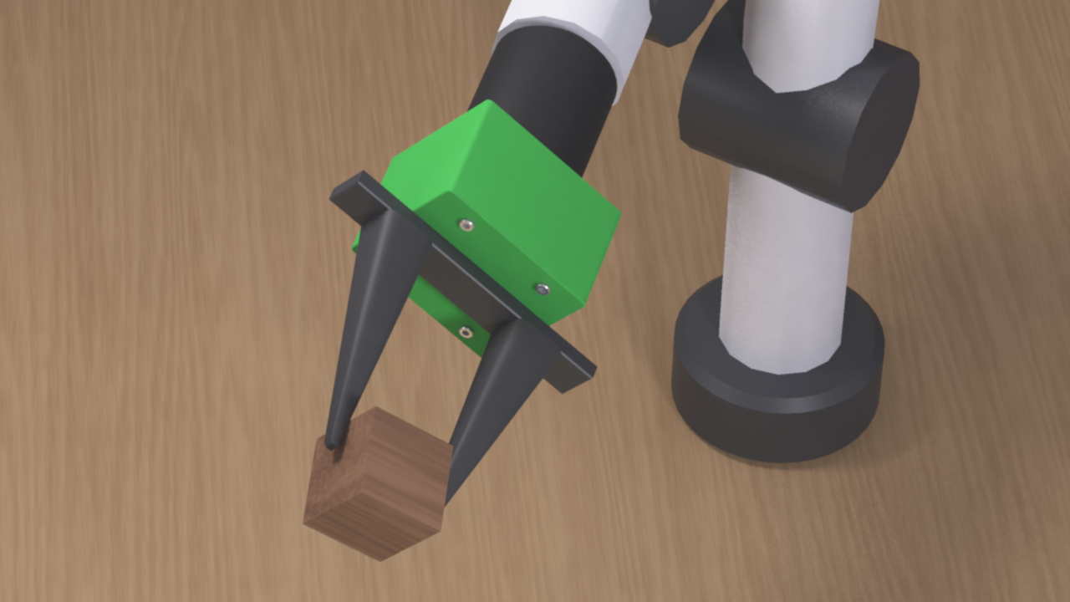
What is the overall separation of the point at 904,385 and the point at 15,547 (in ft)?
1.149

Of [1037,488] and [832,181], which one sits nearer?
[832,181]

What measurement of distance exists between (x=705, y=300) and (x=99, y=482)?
243 mm

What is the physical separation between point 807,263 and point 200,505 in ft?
0.810

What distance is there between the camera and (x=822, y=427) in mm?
1574

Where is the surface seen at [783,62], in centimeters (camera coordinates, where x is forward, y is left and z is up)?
(147.1, -8.8, 8.5)

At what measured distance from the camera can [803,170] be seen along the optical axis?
148.5 cm

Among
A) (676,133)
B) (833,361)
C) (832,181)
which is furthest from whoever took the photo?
(676,133)

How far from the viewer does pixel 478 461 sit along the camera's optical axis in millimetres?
1317

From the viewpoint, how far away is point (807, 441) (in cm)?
157.7

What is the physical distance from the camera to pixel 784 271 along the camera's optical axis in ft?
5.040

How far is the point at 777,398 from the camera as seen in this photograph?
1564 millimetres

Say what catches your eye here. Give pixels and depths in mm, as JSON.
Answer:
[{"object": "cube", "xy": [379, 485], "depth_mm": 1271}]

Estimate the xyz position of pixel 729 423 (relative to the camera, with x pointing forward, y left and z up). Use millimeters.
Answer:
(1575, -74, -46)

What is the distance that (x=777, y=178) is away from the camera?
4.915 feet

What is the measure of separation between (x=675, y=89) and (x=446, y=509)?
260 mm

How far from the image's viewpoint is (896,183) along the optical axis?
1.704 m
